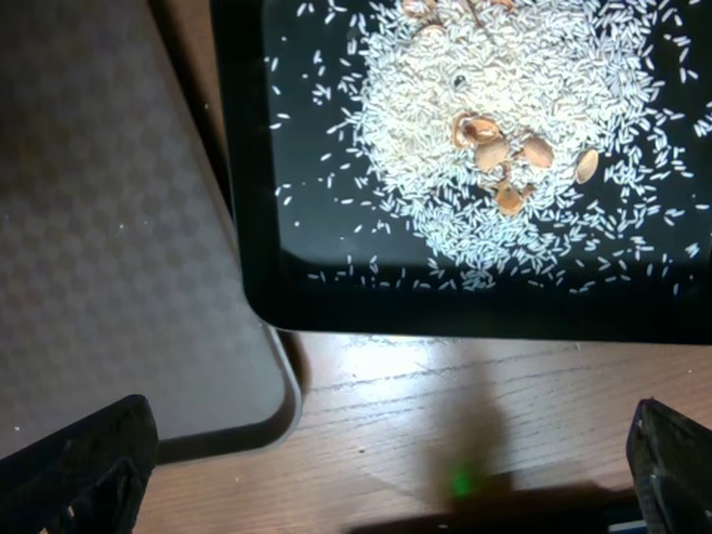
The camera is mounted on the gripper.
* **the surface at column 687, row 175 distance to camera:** 244 millimetres
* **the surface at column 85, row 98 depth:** 278 millimetres
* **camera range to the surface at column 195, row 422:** 353 millimetres
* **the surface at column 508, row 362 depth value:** 302 millimetres
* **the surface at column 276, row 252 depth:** 291 millimetres
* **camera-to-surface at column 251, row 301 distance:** 274 millimetres
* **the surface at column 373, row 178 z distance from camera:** 270 millimetres
